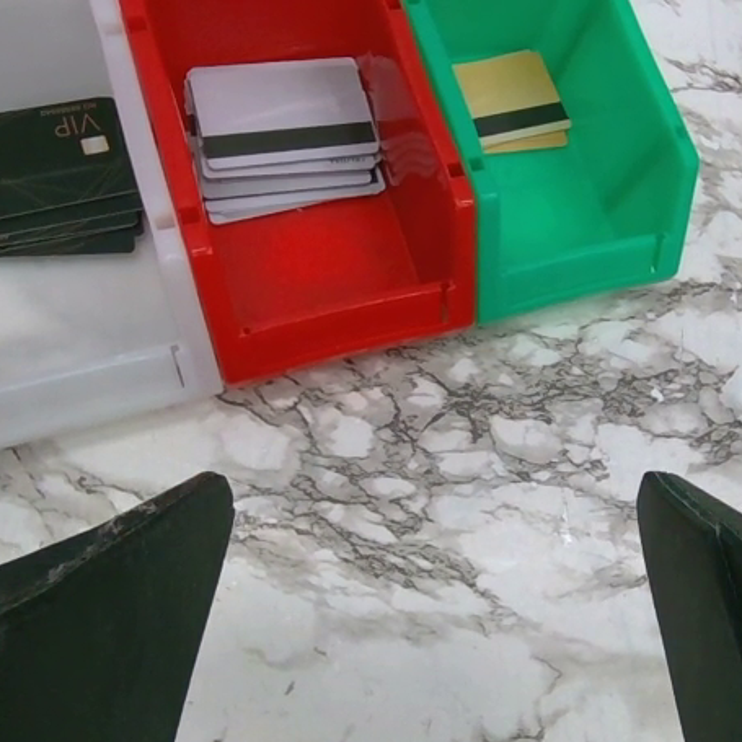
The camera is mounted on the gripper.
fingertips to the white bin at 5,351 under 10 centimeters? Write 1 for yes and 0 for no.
0
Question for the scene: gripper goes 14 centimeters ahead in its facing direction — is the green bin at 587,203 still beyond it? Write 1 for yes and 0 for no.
1
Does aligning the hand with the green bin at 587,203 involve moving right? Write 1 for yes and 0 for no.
1
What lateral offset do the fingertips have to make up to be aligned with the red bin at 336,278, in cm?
left 6.1 centimeters
